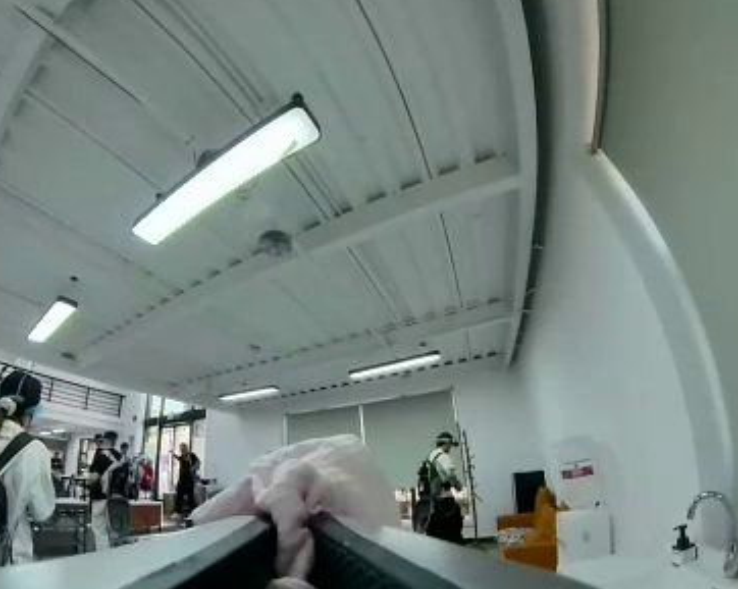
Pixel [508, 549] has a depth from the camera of one hundred ninety-four centimetres.
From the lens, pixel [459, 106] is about one hundred sixty-four centimetres away.
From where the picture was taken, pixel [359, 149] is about one hundred seventy-nine centimetres away.
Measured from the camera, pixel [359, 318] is three hundred fifty-two centimetres away.
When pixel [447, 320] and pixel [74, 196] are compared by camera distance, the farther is pixel [447, 320].
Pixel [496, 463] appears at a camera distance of three hundred ninety-four centimetres.
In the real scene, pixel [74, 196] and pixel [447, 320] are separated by three hundred sixty-three centimetres, point to point.
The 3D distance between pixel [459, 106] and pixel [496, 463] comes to four hundred twenty-six centimetres.
